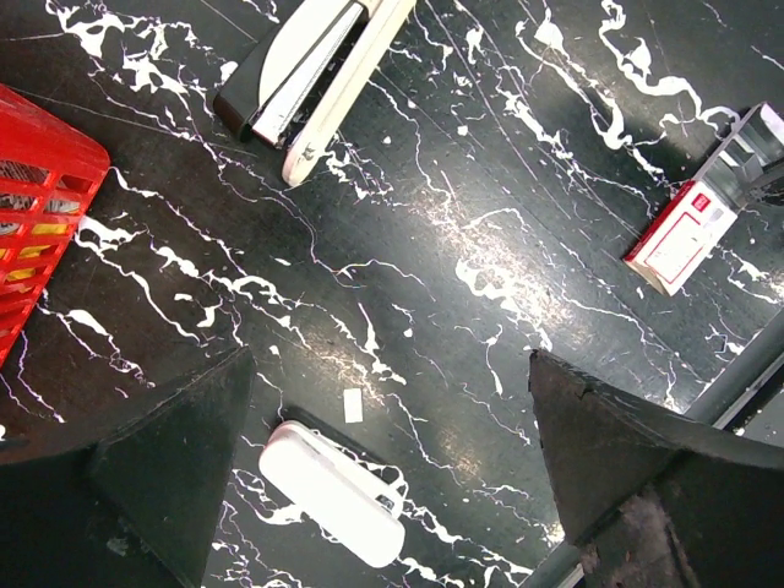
Is the tiny white chip near <352, 397> at a distance of less than 13 cm from the tips of the gripper fingers? nope
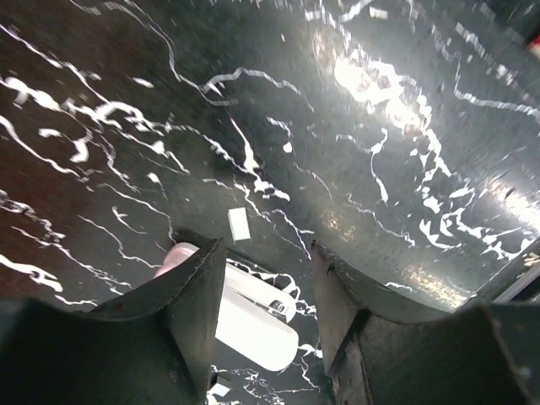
Is the tiny white chip near <237, 214> at a distance of less than 20 cm from the tips of the gripper fingers? yep
